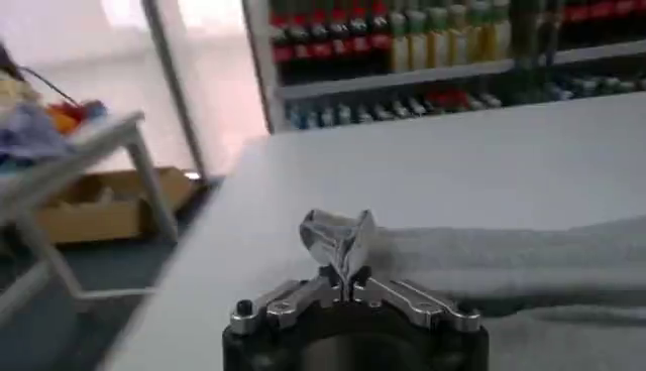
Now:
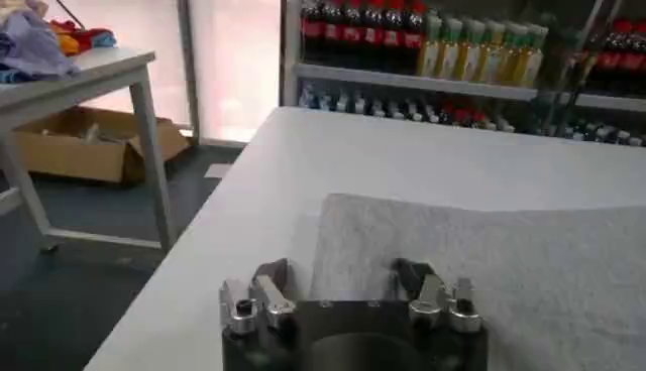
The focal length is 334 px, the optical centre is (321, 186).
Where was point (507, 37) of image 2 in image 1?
[470, 16]
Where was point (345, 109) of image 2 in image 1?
[331, 121]
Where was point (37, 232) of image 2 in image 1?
[71, 298]
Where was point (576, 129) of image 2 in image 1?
[564, 87]
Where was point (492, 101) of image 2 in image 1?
[472, 78]
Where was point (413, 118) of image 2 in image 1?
[399, 114]
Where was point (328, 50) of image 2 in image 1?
[304, 69]
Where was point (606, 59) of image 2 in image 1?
[573, 13]
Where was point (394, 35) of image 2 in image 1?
[362, 41]
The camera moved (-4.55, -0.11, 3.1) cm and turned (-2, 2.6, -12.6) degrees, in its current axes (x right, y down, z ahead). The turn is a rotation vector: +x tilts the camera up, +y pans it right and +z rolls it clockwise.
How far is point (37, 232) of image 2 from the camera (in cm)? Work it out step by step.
Match in image 1: (71, 298)
Lens distortion: small
Corrected for the turn = (71, 298) rotated by (2, -2.6, 12.6) degrees = (31, 229)
Shift in x = 31 - 37 = -6 px, too small to triangulate
Depth by eye ≈ 115.7 cm
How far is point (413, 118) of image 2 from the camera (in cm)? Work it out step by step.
Match in image 1: (399, 114)
Lens distortion: small
Corrected for the turn = (399, 114) rotated by (2, -2.6, 12.6) degrees = (399, 120)
Shift in x = 399 - 413 = -14 px
Pixels from centre = 399 - 321 = 78 px
Depth = (focal length × move right - pixels from centre × move ahead) / shift = (334 × (-4.55) - 78 × 3.1) / (-14) = (-1519.7 - 241.8) / (-14) = -1761.5 / (-14) = 125.8 cm
